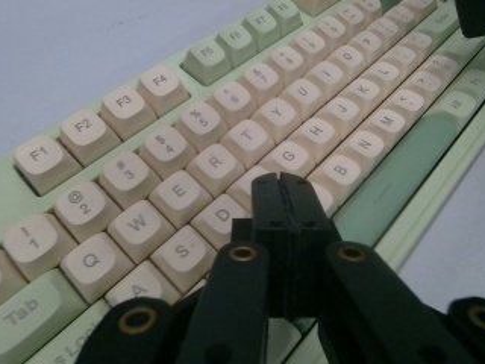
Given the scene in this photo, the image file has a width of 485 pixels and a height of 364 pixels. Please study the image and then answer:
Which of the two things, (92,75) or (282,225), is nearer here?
(282,225)

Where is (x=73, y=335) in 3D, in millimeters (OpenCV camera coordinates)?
(-50, 46, 98)

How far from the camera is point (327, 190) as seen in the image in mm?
128

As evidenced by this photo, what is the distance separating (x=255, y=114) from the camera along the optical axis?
0.147m

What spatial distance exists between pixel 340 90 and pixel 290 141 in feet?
0.156

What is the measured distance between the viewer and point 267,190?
86 millimetres

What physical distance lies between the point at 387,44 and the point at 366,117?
0.056 m

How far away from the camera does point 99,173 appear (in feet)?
0.427

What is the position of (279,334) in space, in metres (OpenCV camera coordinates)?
(0.011, 0.043, 0.093)

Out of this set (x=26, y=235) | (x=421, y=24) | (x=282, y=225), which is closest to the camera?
(x=282, y=225)

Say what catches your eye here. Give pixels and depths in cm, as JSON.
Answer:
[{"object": "space bar", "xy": [400, 175], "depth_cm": 13.5}]

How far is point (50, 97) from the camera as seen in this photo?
0.628 feet

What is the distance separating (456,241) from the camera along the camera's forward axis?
0.490 feet

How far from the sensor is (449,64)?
0.566ft

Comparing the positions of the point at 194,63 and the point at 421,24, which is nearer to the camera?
the point at 194,63

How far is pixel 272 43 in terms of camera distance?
6.97 inches

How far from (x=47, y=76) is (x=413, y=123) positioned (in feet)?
0.684

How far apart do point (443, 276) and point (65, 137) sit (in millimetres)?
166
